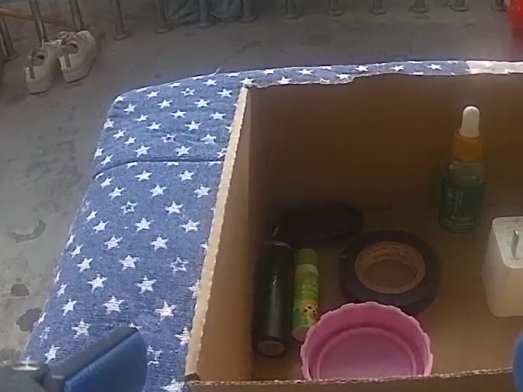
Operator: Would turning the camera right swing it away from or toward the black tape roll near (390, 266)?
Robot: Toward.
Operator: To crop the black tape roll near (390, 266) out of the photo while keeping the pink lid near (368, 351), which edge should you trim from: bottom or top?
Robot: Top.
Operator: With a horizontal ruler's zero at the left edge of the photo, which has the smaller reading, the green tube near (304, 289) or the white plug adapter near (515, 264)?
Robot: The green tube.
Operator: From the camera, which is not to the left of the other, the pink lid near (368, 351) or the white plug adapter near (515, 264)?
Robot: The white plug adapter.
